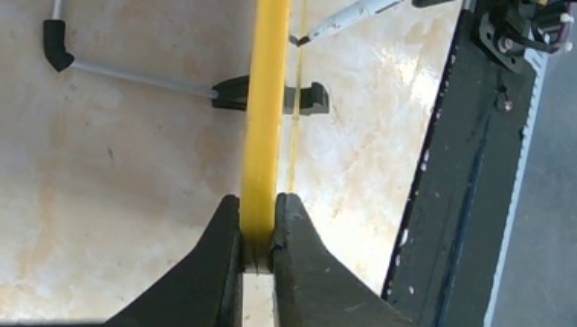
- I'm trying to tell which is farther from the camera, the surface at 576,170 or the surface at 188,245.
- The surface at 576,170 is further away.
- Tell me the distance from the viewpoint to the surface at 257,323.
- 40.6cm from the camera.
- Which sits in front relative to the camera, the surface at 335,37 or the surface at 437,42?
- The closer one is the surface at 335,37.
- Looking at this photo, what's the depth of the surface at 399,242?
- 49.8cm, roughly.
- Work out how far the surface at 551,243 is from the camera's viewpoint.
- I'd estimate 63.3cm.
